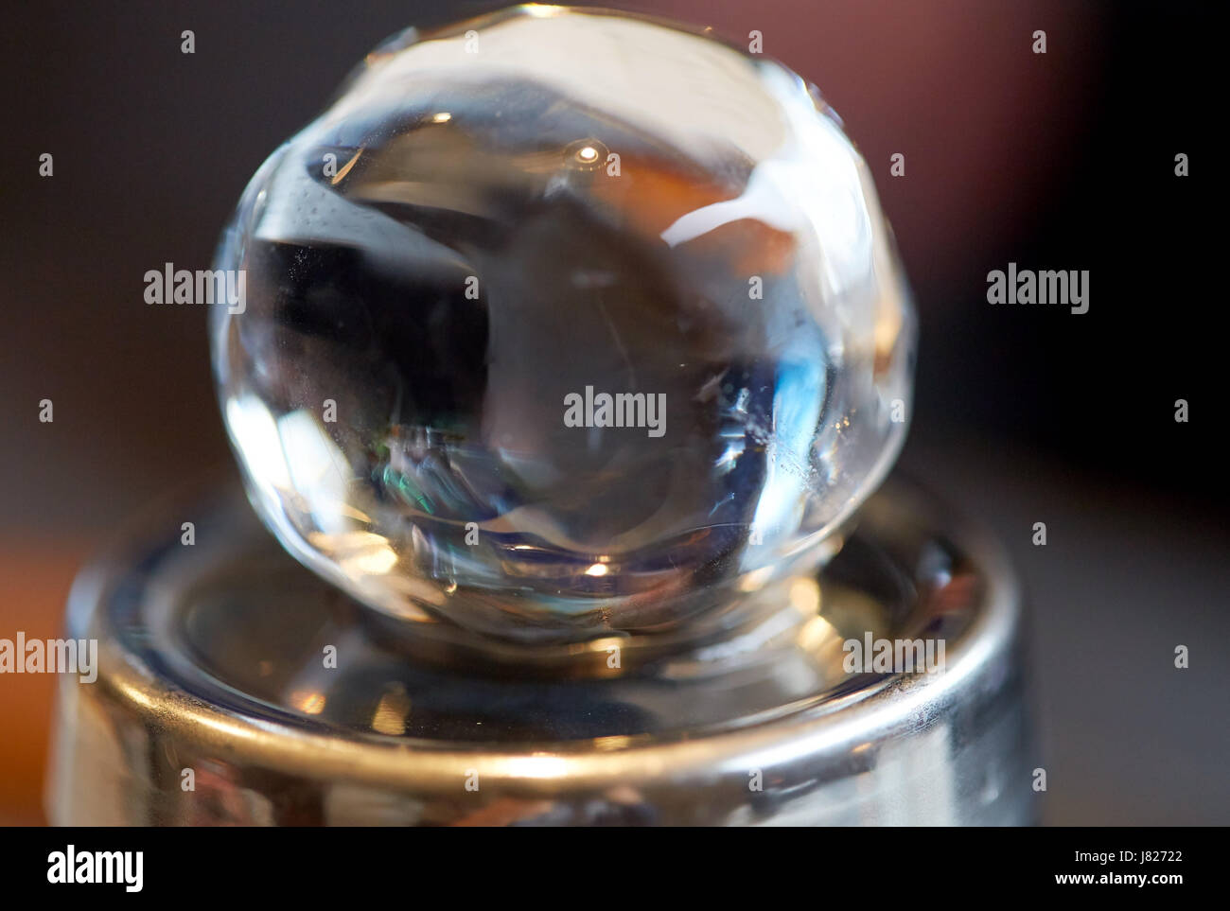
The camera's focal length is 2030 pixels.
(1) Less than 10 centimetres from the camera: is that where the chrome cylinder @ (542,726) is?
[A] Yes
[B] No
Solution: B
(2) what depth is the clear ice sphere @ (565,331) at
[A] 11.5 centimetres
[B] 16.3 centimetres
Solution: B
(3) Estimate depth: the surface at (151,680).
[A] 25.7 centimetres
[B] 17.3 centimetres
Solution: B
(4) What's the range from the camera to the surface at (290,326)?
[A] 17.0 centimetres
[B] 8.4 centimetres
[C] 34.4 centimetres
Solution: A
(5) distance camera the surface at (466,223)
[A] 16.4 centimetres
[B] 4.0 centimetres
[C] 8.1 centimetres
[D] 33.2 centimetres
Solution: A
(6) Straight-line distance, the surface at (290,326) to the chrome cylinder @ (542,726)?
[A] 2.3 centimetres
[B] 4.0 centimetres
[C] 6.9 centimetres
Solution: B
